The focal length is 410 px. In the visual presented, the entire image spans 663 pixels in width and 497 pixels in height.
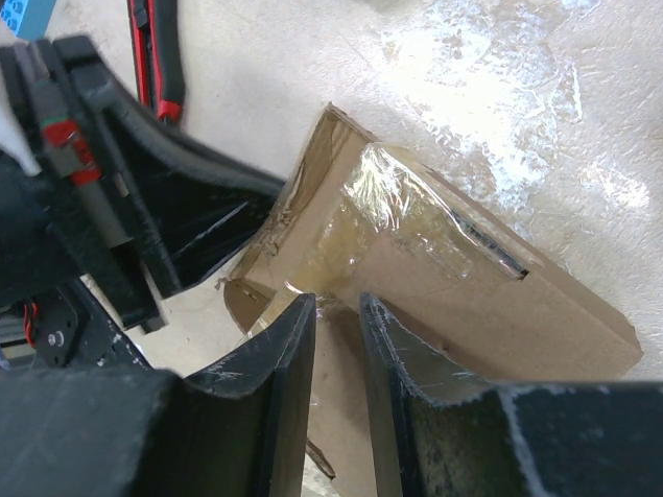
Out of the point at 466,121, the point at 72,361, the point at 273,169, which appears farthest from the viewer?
the point at 72,361

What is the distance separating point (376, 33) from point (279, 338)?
173 mm

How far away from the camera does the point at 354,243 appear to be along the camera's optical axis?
148 mm

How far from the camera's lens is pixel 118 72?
1.059 feet

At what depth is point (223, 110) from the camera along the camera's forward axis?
263mm

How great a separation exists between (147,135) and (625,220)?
0.578 ft

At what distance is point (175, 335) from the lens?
0.29m

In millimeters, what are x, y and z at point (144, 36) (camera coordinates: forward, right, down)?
(282, -128, -145)

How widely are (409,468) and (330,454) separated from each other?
0.10m

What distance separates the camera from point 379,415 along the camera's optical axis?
0.325 feet

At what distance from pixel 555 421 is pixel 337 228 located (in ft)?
0.40

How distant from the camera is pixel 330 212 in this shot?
151 mm

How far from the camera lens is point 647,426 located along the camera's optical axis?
31mm

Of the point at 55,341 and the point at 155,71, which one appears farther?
the point at 55,341

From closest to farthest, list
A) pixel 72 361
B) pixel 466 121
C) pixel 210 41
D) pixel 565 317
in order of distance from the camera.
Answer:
pixel 565 317 → pixel 466 121 → pixel 210 41 → pixel 72 361

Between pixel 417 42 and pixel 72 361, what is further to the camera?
pixel 72 361

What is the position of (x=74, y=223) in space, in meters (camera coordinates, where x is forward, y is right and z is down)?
(0.128, -0.080, -0.008)

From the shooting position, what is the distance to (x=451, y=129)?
0.617 ft

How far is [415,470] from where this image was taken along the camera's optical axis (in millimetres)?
63

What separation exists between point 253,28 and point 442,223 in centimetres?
19.3

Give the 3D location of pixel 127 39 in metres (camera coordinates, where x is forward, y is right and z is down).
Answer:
(0.315, -0.155, -0.160)

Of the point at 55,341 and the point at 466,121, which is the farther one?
the point at 55,341

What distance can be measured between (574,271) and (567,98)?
0.07 m
